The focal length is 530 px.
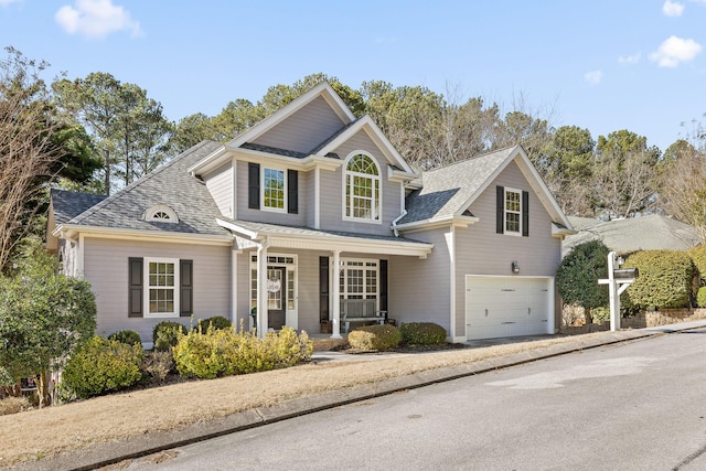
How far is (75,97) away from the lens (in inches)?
1307

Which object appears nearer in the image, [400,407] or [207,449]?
[207,449]

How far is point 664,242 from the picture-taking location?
88.3ft

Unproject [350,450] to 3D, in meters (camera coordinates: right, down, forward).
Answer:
(-0.03, 2.39, 5.94)

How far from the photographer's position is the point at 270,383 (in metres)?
9.55

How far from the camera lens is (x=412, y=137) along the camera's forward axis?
116ft

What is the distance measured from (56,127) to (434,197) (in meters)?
13.4

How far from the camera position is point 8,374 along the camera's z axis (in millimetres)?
10383

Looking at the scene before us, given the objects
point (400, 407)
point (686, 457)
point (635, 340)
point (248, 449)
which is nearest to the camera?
point (686, 457)

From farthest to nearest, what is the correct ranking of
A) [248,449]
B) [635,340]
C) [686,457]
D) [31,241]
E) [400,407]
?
[31,241] > [635,340] > [400,407] > [248,449] > [686,457]

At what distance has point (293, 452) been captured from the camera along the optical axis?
19.6 ft

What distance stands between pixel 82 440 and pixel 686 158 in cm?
3558

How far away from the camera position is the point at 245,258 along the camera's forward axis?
624 inches

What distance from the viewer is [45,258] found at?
41.8ft

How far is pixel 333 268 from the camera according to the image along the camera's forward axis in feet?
55.1

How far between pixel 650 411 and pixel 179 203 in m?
13.4

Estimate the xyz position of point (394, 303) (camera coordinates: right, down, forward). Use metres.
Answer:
(1.45, 2.39, 18.72)

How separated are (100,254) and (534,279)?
47.2 ft

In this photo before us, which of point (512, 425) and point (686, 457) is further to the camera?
point (512, 425)

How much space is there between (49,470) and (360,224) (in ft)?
42.3

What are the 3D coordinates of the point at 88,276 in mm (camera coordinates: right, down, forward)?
(-6628, 1024, 13414)

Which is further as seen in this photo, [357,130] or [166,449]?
[357,130]

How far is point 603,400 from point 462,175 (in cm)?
1241
